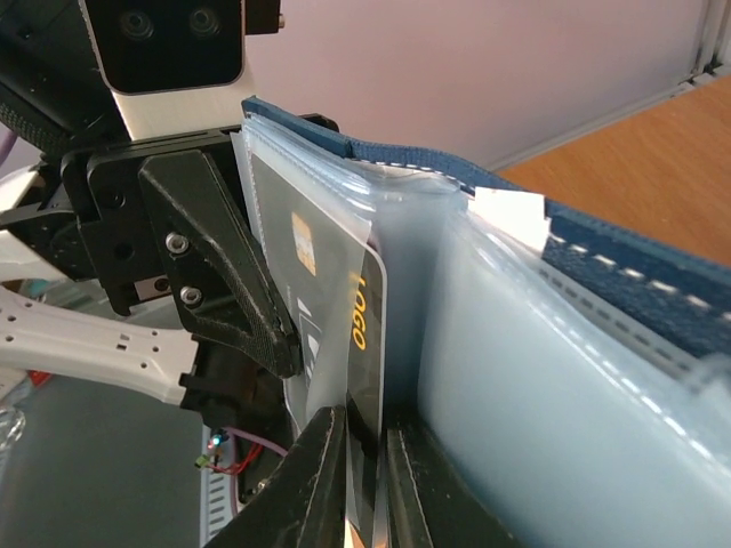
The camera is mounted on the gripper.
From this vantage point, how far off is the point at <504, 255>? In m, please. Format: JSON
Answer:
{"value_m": 0.065}
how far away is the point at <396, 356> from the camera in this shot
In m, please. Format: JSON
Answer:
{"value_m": 0.083}
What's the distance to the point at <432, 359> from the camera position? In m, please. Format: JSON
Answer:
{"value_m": 0.084}
